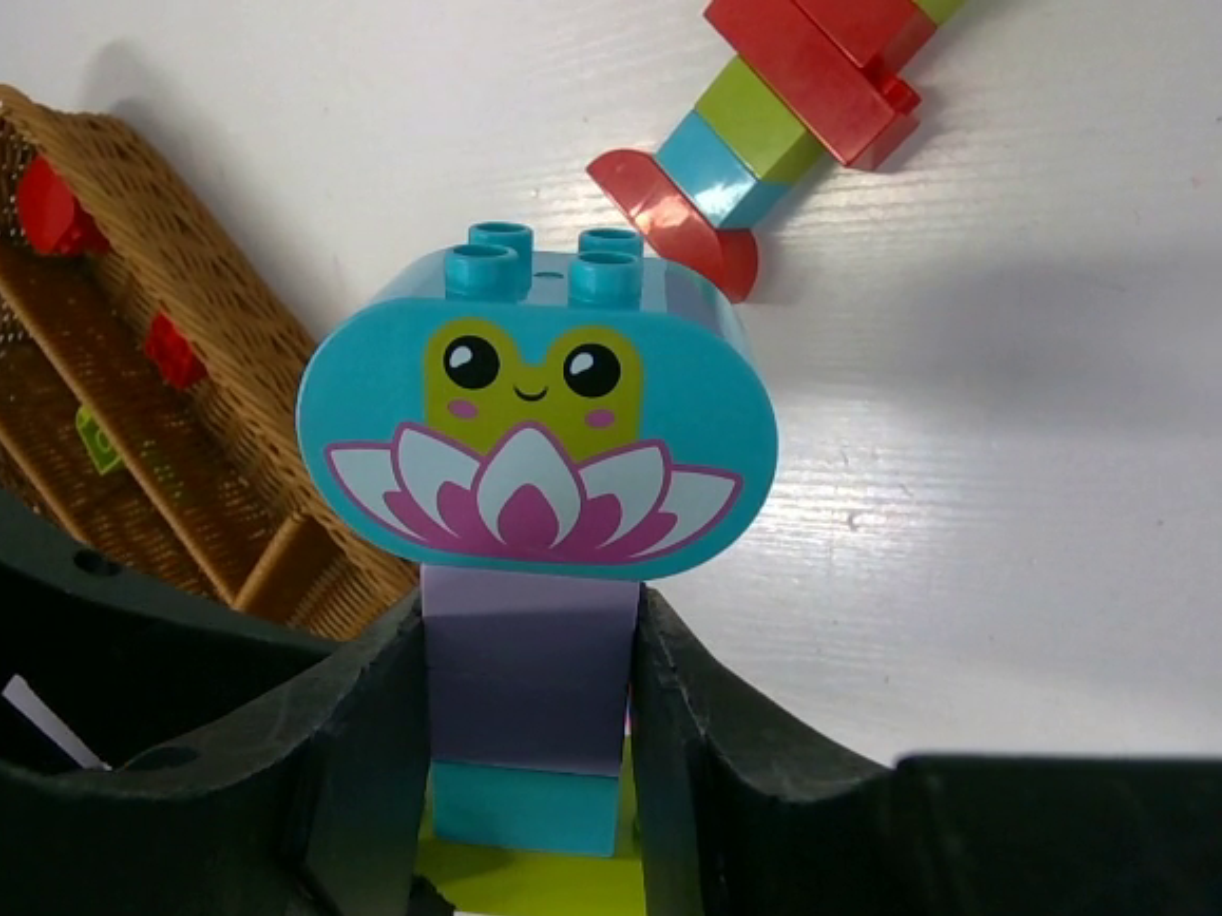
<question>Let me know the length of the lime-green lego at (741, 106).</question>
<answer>3.9 cm</answer>
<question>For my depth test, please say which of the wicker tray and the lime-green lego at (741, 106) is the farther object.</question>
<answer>the wicker tray</answer>
